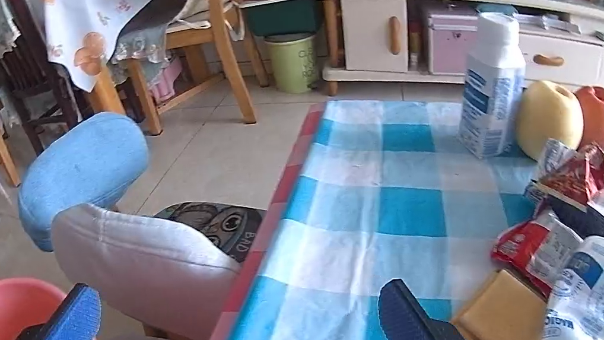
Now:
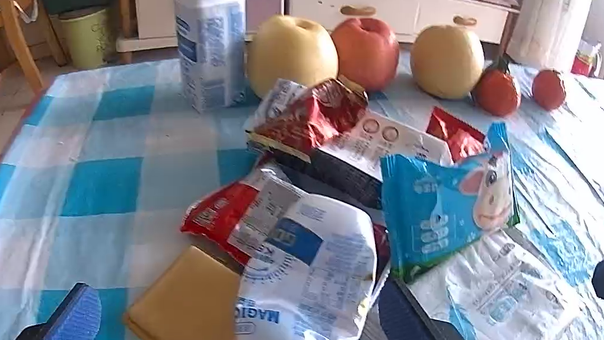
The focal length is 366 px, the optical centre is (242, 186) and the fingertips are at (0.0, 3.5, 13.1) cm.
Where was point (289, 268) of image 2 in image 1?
[579, 289]
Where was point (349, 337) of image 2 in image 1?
out of view
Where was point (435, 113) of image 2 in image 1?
out of view
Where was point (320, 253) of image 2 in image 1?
[599, 280]
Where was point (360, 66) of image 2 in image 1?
[595, 131]
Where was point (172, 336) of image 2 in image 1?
[492, 338]
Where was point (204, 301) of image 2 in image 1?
[515, 313]
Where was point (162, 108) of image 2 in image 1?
[444, 148]
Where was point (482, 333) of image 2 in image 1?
out of view
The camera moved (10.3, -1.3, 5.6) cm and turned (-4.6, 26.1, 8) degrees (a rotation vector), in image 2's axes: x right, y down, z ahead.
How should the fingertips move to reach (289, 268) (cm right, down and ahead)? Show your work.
Match in image 1: (579, 289)
Lens distortion: too large to triangulate
Depth ≈ 16.5 cm
Right of the camera = (x - centre x) × depth / focal length = (289 - 242) × 16.5 / 366 = 2.1 cm
Down from the camera = (y - centre y) × depth / focal length = (268 - 186) × 16.5 / 366 = 3.7 cm
Offset = (right, down, depth) - fingertips = (2.1, 3.7, 16.5) - (0.0, 3.5, 13.1) = (2.1, 0.2, 3.4) cm
Is that point where the fingertips would close? no
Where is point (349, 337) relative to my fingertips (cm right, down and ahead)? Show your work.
Match in image 1: out of view, so can't triangulate
Depth ≈ 15.0 cm
Right of the camera ≈ 4.8 cm
Down from the camera ≈ 6.8 cm
Offset = (right, down, depth) - fingertips = (4.8, 6.8, 15.0) - (0.0, 3.5, 13.1) = (4.8, 3.3, 1.9) cm
Is that point where the fingertips would close? no
